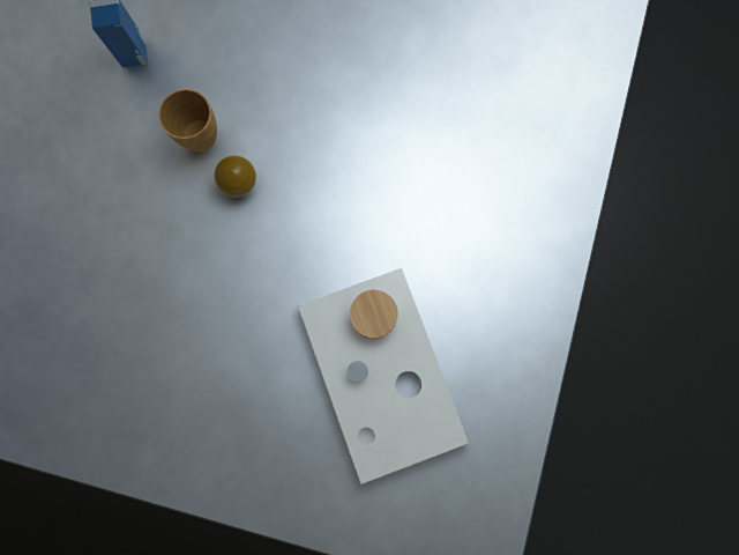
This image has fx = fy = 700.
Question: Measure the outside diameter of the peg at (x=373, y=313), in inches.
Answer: Approx. 1.7 inches

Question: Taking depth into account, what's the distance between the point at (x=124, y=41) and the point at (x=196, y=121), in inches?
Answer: Approx. 3.8 inches

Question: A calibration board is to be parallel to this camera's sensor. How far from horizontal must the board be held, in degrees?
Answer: Approx. 9 deg

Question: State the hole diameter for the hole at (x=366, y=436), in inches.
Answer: Approx. 0.6 inches

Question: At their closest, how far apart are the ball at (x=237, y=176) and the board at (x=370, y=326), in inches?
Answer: Approx. 4.7 inches

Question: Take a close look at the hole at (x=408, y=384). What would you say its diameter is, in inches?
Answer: Approx. 1.0 inches

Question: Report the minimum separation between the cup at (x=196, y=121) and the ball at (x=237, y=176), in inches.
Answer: Approx. 0.8 inches

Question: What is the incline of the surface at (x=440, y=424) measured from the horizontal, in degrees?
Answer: Approx. 0 deg

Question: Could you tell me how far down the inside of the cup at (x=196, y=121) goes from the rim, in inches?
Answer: Approx. 2.1 inches

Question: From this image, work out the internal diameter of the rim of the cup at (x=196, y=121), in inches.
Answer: Approx. 1.8 inches

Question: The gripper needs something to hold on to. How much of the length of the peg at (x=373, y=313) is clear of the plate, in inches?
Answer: Approx. 0.6 inches

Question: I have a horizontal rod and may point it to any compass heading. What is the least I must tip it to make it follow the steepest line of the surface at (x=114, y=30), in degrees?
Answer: Approx. 88 deg

